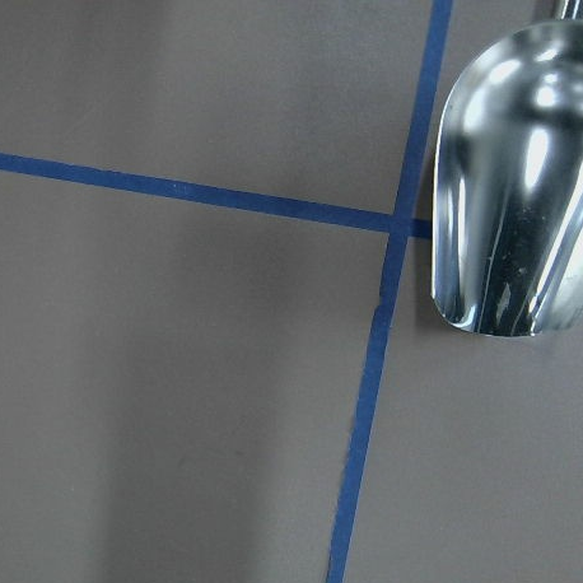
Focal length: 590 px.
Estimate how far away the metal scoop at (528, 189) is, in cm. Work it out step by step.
True size ≈ 14.5 cm
Edge pixels: (526, 335), (531, 26)
Apparent size = √((531 − 526)² + (335 − 26)²) = 309 px
Distance = focal length × true size / apparent size = 590 × 14.5 / 309 = 27.7 cm
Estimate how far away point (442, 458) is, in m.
0.313
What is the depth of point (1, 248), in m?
0.349
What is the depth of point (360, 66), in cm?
32.3
